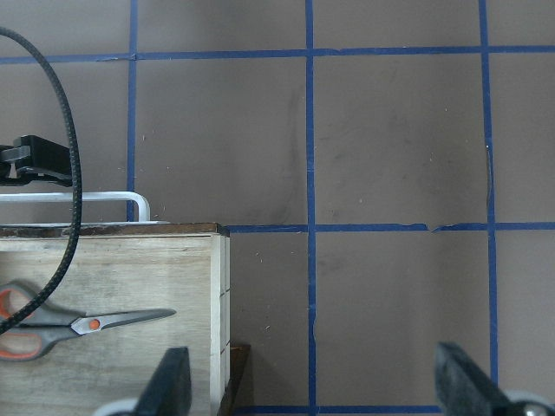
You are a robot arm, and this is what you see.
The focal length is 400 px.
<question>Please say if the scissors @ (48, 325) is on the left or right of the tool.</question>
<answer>left</answer>
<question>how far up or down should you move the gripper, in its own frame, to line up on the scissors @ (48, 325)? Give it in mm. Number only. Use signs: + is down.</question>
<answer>86</answer>
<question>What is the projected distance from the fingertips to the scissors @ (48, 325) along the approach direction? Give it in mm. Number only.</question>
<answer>239</answer>
